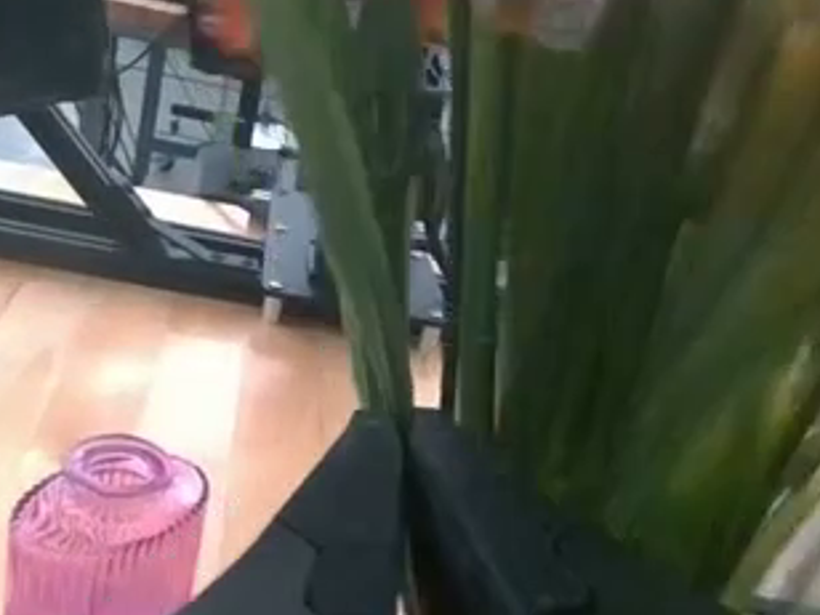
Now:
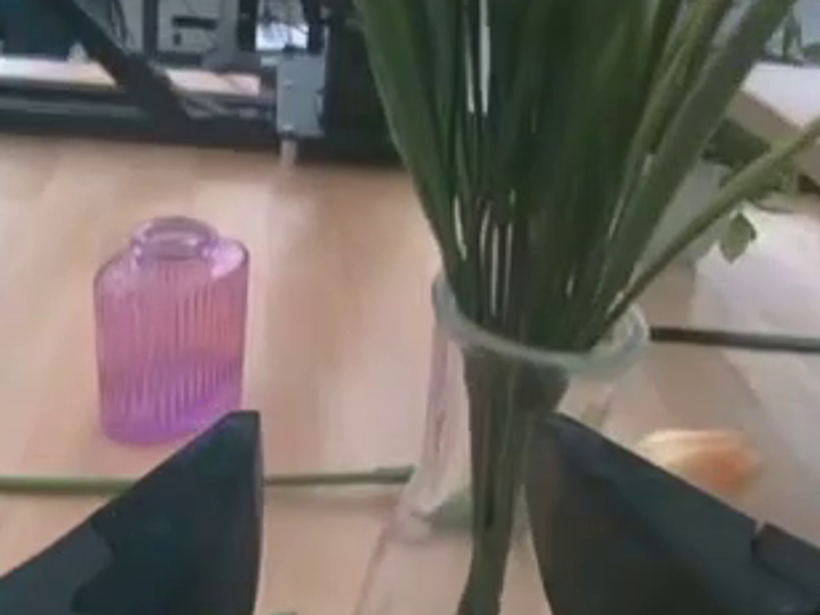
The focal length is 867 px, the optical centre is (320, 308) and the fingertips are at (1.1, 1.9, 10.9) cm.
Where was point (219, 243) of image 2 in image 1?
[172, 477]
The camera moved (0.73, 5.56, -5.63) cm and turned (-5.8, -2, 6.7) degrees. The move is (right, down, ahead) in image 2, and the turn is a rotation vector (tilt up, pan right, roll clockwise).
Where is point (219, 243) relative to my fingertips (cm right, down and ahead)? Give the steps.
In image 1: (172, 477)
Lens distortion: small
With the camera's turn undone = (172, 477) rotated by (5.8, 2, -6.7) degrees = (220, 401)
Disparity in y = 401 - 243 = 158 px
Pixels from centre = 401 - 308 = 93 px
Depth = (focal length * move down - pixels from centre * move ahead) / disparity = (867 * 5.56 - 93 * (-5.63)) / 158 = (4820.52 - (-523.59)) / 158 = 5344.11 / 158 = 33.8 cm
Right of the camera = (x - centre x) * depth / focal length = (219 - 320) * 33.8 / 867 = -3.9 cm
Down from the camera = (y - centre y) * depth / focal length = (243 - 308) * 33.8 / 867 = -2.5 cm
From the fingertips = (right, down, depth) - fingertips = (-3.9, -2.5, 33.8) - (1.1, 1.9, 10.9) = (-5.0, -4.4, 22.9) cm
If I closed now, would that point be between the fingertips? no
